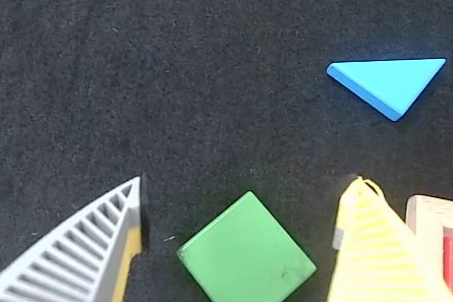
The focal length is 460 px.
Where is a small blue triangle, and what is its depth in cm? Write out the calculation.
Location: (389, 80)
Opposite edges: (386, 60), (387, 117)
Span in pixels = √((387 − 386)² + (117 − 60)²) = 57 px
Physical span ≈ 2.4 cm
Distance from the camera = focal length × physical span ÷ span in pixels = 460 × 2.4 ÷ 57 = 19.4 cm
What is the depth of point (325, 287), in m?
0.17
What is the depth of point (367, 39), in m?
0.20
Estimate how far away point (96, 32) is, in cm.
20.6
